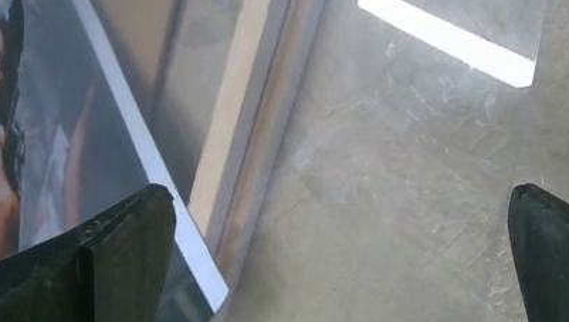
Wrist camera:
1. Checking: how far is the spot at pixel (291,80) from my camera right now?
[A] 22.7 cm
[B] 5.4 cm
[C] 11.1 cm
[A] 22.7 cm
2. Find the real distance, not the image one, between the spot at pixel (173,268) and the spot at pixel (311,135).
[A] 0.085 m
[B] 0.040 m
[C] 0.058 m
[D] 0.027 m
[A] 0.085 m
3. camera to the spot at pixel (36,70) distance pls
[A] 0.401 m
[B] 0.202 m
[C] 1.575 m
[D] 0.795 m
[A] 0.401 m
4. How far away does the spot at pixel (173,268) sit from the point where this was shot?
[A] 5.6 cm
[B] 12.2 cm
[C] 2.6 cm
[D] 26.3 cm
[D] 26.3 cm
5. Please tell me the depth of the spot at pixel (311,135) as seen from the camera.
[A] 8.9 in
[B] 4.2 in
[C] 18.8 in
[A] 8.9 in
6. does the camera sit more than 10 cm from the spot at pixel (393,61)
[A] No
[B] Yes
[B] Yes
